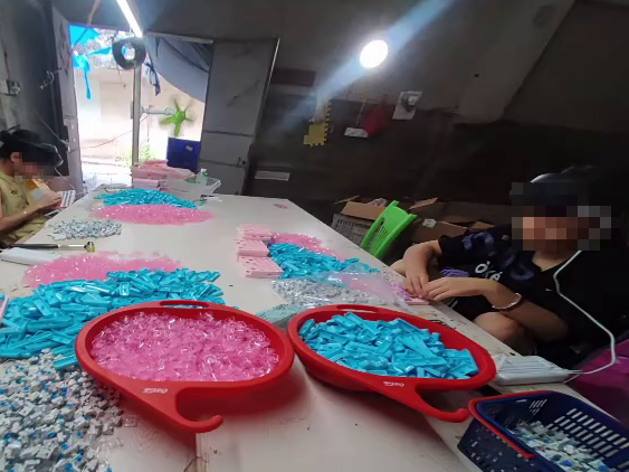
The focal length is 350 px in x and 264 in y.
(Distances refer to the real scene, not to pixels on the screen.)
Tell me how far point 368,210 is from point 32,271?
315.2cm

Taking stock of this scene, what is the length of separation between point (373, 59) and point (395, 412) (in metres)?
4.010

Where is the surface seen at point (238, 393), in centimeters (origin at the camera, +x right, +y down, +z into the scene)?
(-9.1, 27.2, 41.2)

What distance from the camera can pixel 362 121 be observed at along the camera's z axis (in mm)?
4147

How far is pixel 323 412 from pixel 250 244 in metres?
0.810

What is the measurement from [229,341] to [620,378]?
2.260 m

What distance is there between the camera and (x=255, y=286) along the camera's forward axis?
94.9cm

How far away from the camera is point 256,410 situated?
437mm

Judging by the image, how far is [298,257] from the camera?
1201mm

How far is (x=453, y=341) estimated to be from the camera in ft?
2.329

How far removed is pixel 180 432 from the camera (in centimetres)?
38.1

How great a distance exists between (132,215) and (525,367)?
1.452m

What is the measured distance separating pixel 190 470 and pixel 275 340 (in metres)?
0.284

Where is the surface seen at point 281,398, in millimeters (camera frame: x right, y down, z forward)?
(-39, 314, 474)

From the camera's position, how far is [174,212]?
1.578 metres

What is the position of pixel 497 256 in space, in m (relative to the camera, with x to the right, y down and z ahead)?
(0.533, 0.102, 1.300)

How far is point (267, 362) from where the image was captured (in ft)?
1.715

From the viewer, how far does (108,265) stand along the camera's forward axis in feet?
2.737
